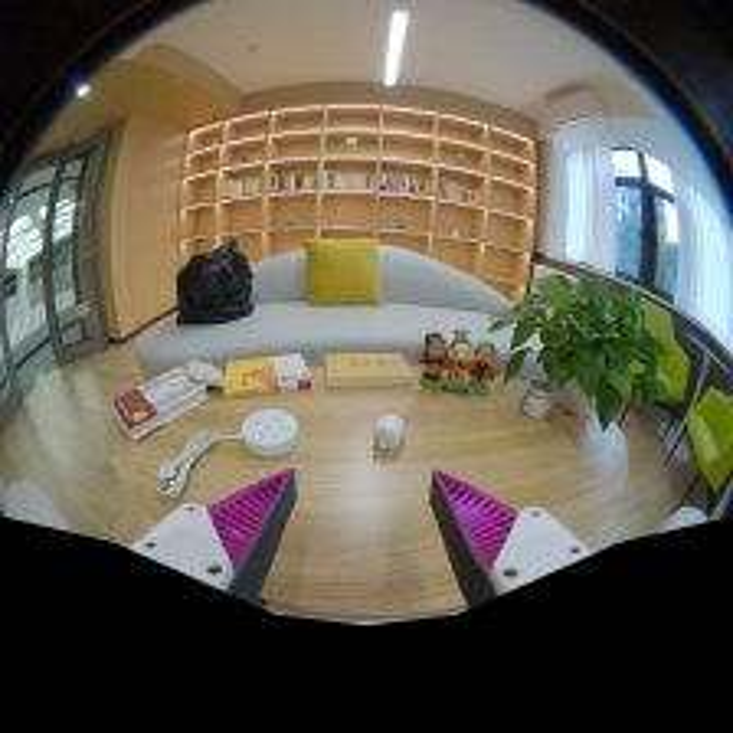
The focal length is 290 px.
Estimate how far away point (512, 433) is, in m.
0.52
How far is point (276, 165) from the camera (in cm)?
224.6
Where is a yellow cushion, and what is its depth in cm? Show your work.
Location: (338, 269)
Edge pixels: (309, 271), (377, 271)
Size in the image = 377 - 309 = 68 px
True size ≈ 35.7 cm
Distance from the camera = focal length * true size / size in the image = 290 * 35.7 / 68 = 152.2 cm
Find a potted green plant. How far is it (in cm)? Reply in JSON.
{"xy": [593, 338], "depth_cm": 42.5}
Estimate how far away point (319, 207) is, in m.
2.45
